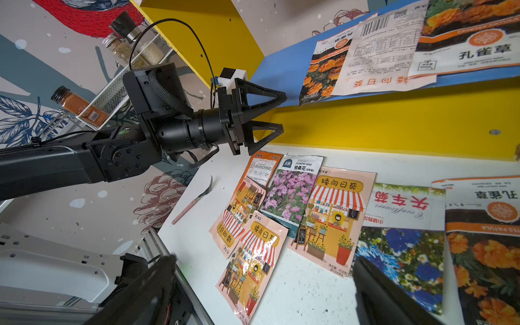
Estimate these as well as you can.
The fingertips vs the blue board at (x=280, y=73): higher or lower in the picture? lower
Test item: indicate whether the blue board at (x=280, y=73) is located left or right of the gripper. right
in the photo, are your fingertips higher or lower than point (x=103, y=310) higher
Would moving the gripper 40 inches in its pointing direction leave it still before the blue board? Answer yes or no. no
